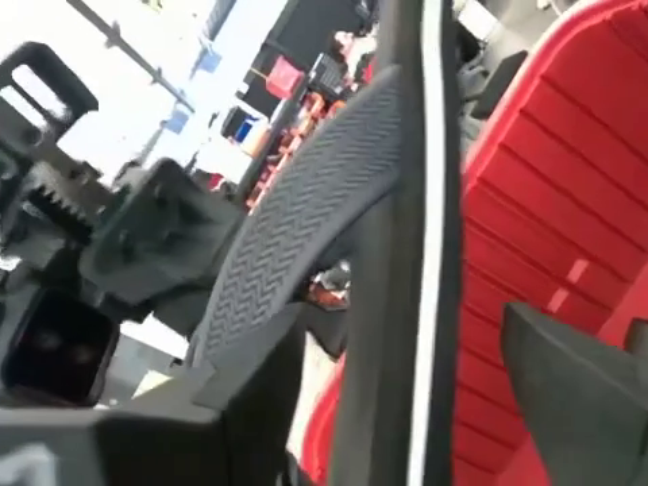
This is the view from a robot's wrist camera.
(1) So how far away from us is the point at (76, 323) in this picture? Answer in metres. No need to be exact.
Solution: 0.20 m
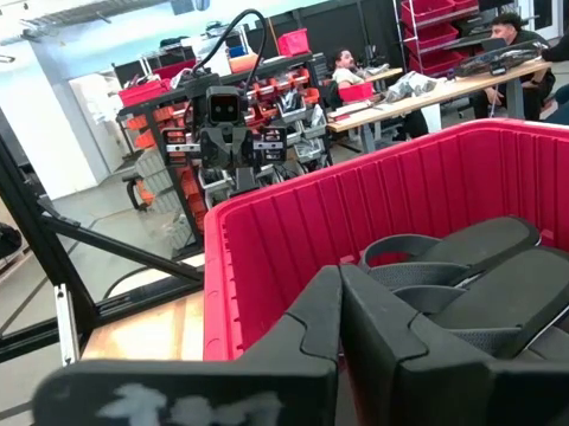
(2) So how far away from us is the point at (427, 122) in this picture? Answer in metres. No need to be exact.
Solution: 3.59 m
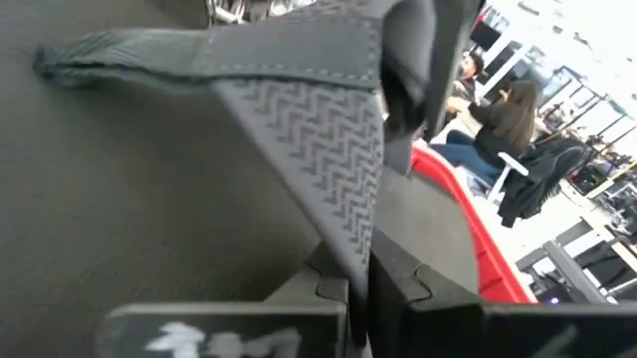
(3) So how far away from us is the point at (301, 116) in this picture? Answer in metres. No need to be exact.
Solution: 0.08 m
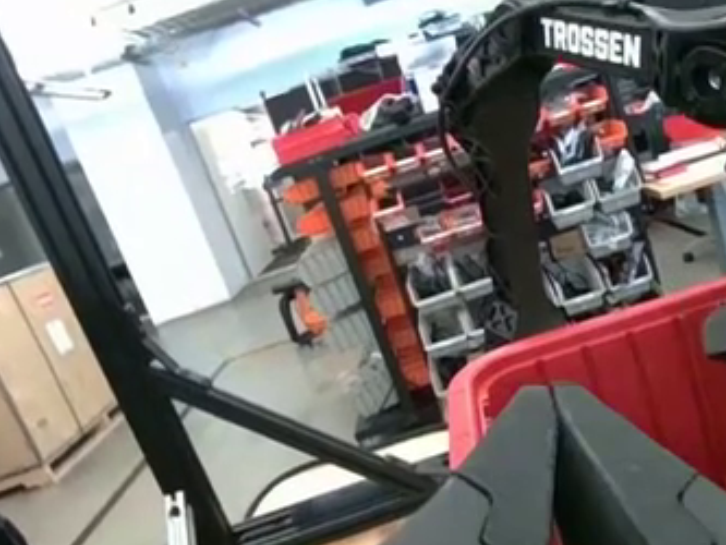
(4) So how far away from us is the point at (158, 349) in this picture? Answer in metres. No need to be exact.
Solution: 0.72 m
